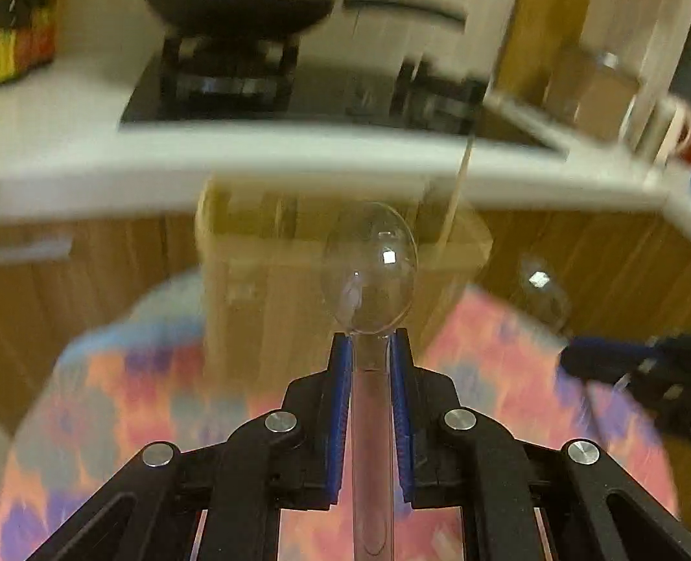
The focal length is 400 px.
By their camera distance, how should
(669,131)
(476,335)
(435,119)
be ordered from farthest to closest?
(669,131) > (435,119) > (476,335)

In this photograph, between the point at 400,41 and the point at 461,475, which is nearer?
the point at 461,475

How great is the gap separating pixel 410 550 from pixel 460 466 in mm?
219

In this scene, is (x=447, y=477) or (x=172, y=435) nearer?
(x=447, y=477)

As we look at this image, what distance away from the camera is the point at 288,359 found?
0.282 m

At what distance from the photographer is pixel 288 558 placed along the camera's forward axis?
0.211m

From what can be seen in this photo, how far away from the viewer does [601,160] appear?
719 mm

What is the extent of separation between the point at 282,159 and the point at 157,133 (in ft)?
0.470

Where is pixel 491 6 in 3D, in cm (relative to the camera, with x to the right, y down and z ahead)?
(40.0, -76.2, 86.7)

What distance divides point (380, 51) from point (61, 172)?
0.845m

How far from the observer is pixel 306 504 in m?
0.068

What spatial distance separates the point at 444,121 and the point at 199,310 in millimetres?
475

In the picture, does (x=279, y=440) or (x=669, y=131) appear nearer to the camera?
(x=279, y=440)

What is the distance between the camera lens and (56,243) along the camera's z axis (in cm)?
33.6

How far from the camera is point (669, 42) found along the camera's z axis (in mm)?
884

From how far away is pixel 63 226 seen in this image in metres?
0.329

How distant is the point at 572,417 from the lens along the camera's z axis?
0.336m

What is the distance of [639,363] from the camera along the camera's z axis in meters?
0.153

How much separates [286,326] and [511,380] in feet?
0.781

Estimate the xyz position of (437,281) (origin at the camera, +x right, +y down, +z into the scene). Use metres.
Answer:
(0.060, 0.001, 0.257)

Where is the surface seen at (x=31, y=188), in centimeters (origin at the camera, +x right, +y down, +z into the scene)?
(-29.7, -7.7, 28.0)

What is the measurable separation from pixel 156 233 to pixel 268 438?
363 mm

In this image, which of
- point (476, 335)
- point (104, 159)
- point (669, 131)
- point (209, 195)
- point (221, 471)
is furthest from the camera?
point (669, 131)
